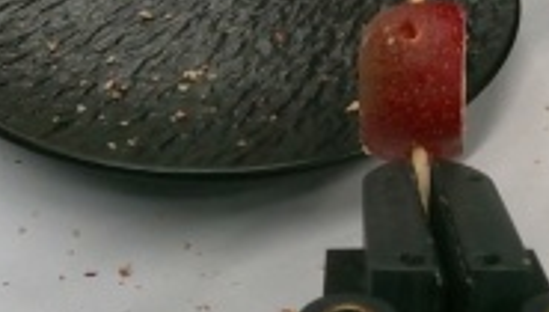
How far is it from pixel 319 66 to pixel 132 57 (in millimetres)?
61

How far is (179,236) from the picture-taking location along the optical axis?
184mm

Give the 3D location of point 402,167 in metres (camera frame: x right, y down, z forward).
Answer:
(0.022, 0.002, 0.106)

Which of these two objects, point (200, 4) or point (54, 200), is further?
point (200, 4)

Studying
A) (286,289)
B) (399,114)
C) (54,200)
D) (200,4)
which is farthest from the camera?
(200,4)

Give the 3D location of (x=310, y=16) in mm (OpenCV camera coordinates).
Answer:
(14, -51, 237)

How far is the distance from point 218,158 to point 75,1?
0.102 meters

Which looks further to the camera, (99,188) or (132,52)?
(132,52)

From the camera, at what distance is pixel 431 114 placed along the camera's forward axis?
0.104 metres

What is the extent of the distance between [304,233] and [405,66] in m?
0.090

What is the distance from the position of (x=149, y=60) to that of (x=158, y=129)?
4.0 cm

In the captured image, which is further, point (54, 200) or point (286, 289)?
point (54, 200)

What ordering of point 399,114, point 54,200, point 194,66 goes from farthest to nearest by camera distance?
point 194,66, point 54,200, point 399,114

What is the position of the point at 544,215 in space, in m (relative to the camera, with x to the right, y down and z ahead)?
(0.081, 0.018, 0.185)

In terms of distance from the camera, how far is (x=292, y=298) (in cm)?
16.9

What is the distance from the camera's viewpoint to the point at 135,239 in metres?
0.183

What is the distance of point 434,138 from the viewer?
0.107 meters

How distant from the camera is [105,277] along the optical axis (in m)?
0.175

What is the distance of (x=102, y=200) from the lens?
19.3cm

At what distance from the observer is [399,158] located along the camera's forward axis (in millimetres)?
112

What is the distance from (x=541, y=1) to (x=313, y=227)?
0.501ft

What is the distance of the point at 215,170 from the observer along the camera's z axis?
169 mm

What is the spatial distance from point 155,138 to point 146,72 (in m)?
0.038
